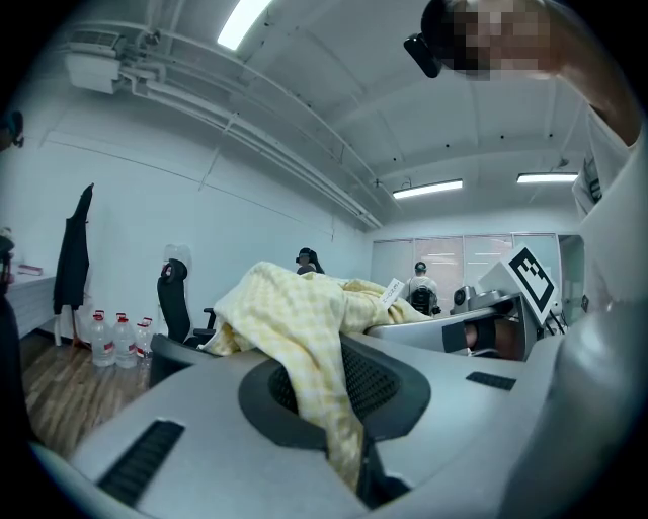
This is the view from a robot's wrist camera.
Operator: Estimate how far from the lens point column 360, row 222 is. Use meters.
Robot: 3.969m
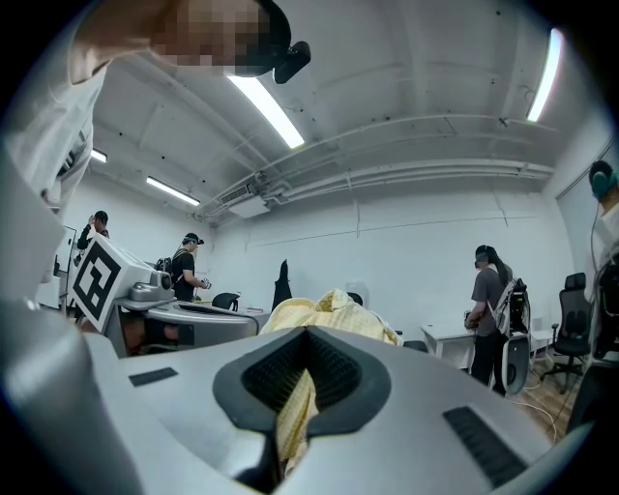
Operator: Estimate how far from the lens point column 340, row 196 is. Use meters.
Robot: 2.431m
